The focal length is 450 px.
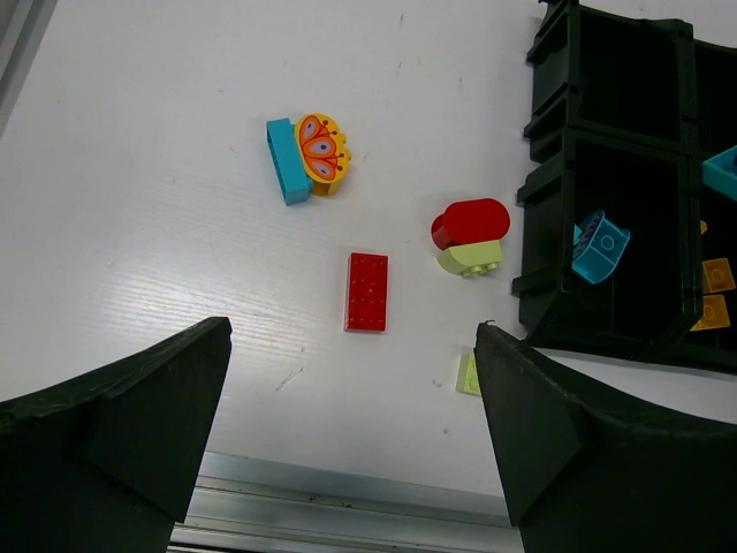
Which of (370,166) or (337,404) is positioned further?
(370,166)

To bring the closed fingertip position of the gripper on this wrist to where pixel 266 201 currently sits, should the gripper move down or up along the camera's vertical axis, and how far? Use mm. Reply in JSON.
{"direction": "up", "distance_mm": 85}

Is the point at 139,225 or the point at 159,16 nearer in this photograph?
the point at 139,225

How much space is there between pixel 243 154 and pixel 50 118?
0.511 ft

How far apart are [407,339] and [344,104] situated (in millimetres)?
223

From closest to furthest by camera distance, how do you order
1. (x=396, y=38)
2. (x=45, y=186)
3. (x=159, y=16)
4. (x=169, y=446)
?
1. (x=169, y=446)
2. (x=45, y=186)
3. (x=159, y=16)
4. (x=396, y=38)

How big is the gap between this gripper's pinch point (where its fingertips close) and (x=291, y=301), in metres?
0.234

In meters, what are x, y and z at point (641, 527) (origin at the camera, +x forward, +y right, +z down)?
(0.063, 0.039, 0.035)

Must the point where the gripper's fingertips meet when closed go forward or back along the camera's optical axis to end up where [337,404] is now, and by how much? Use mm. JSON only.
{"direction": "forward", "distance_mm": 219}

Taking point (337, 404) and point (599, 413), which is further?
point (337, 404)

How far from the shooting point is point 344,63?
42.8 centimetres

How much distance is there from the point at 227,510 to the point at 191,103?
33.8 cm

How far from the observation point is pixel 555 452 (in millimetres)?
85

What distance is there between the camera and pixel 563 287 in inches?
13.38

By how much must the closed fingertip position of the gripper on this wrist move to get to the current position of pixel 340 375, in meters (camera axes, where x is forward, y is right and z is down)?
(0.224, -0.017, 0.061)

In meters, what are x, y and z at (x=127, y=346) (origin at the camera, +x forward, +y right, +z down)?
(0.345, -0.186, 0.050)

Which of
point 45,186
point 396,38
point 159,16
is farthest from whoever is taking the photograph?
point 396,38

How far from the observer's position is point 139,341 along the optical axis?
0.348 meters

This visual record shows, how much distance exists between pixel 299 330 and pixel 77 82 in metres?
0.279

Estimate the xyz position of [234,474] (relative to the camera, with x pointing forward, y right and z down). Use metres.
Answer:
(0.347, -0.104, 0.149)

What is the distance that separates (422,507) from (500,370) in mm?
302

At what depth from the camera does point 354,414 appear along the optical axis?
0.370 m

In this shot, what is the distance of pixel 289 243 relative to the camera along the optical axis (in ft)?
1.262

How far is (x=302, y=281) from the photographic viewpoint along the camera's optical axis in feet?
1.250

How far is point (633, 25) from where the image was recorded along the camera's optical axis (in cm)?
44.8

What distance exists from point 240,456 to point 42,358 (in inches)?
6.46

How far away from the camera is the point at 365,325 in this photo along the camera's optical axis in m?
0.366
